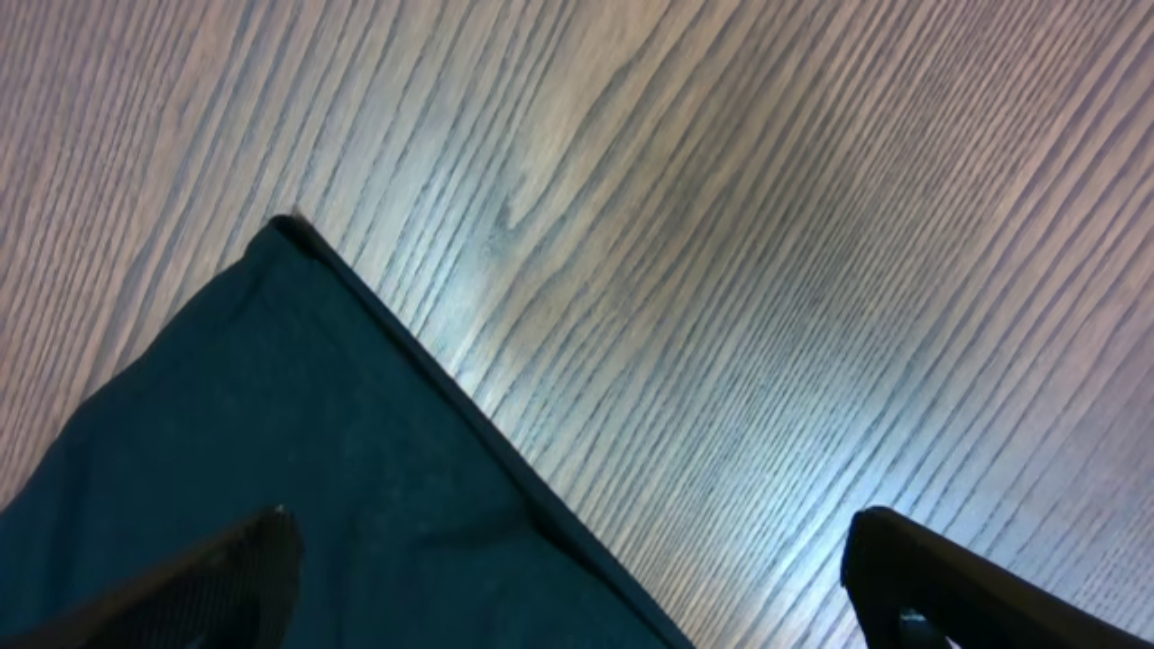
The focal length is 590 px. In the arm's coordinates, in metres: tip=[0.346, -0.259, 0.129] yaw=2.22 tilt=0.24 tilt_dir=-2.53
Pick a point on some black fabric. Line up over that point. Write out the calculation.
Black fabric: at (285, 404)
Going straight down, the gripper lands at: (570, 346)
Gap right in the image ≈ -0.114 m
Gap up in the image ≈ -0.024 m
Image right, in the arm's axes = (cos(yaw), sin(yaw)) = (cos(2.22), sin(2.22)) = (-0.605, 0.797)
Image up, in the arm's axes = (-sin(yaw), cos(yaw)) = (-0.797, -0.605)
Move = gap right × image right + gap up × image up = -0.114 × (-0.605, 0.797) + (-0.024) × (-0.797, -0.605) = (0.088, -0.076) m
Target = tip + move = (0.346, -0.259) + (0.088, -0.076) = (0.434, -0.335) m
Distance to move = √(0.088² + (-0.076)²) = 0.116 m
Lined up to begin with (within 0.02 m)? 0.116 ≥ 0.02, so no
